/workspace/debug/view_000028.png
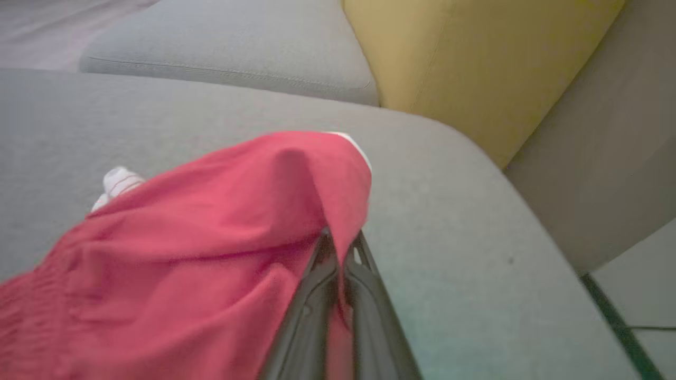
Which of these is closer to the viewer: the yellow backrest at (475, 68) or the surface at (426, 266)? The surface at (426, 266)
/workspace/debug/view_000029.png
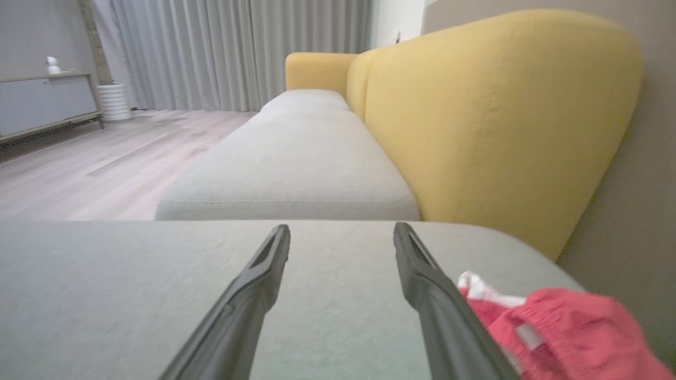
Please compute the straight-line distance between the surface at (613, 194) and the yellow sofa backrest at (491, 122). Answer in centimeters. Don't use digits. Twenty-eight centimetres
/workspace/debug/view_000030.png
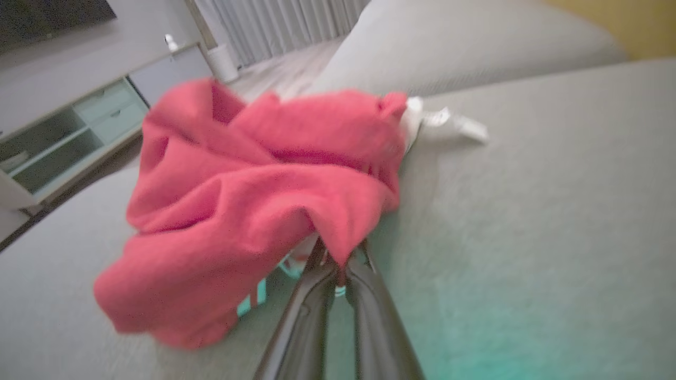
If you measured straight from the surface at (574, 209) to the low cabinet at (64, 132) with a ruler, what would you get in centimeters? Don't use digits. Two hundred forty-four centimetres
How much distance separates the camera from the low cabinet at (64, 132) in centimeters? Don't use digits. One hundred fifty-nine centimetres
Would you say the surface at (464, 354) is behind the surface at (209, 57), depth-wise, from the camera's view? No
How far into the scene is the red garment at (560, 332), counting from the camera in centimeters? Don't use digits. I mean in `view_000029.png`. Seventeen centimetres
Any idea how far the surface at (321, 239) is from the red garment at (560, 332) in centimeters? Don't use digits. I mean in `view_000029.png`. Twenty-four centimetres
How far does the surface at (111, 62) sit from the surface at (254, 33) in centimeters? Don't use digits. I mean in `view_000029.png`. One hundred sixty-one centimetres
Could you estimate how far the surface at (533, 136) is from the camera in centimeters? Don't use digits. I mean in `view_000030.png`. Eighteen centimetres
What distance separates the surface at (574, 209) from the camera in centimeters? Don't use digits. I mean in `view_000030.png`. Thirteen centimetres
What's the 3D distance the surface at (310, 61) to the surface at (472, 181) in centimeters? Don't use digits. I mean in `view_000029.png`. Two hundred forty-two centimetres
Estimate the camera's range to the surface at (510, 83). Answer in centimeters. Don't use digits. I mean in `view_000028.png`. Forty-four centimetres
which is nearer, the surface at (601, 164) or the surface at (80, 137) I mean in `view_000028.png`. The surface at (80, 137)
